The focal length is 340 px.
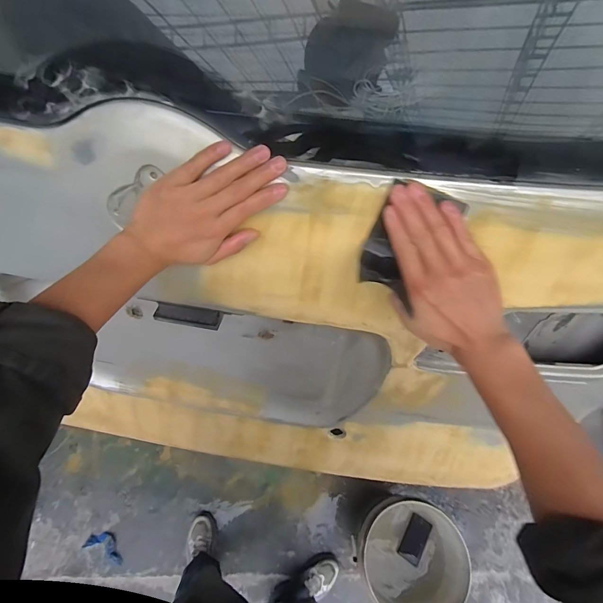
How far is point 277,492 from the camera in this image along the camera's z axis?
136.4 cm

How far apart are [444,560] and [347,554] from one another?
389mm

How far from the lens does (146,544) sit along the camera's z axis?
1290mm

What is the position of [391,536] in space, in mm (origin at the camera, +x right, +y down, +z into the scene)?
(295, 774, 1120)

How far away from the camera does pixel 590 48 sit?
1433mm

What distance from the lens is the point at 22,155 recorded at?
1.190 ft

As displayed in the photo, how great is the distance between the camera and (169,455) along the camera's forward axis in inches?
56.18

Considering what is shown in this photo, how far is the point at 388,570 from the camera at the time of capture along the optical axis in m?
1.083

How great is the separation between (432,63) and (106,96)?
2146mm

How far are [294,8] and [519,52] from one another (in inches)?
44.82

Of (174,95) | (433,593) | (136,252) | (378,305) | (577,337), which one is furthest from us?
(433,593)

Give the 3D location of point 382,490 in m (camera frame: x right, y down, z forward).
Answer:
(0.319, 0.748, 1.347)

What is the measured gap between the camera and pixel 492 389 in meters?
0.321

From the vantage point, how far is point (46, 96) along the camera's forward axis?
319mm

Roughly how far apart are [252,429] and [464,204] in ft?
1.861

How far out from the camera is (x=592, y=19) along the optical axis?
1.392 m

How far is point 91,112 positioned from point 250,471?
4.569 feet

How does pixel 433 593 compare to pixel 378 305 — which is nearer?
pixel 378 305

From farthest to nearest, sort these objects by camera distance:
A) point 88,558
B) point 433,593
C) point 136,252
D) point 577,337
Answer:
point 88,558 → point 433,593 → point 577,337 → point 136,252

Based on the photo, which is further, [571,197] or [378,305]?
[378,305]

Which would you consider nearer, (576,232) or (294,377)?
(576,232)

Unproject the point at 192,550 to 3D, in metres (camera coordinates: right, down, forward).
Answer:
(-0.392, 0.895, 1.224)

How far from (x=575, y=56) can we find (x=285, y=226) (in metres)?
1.921
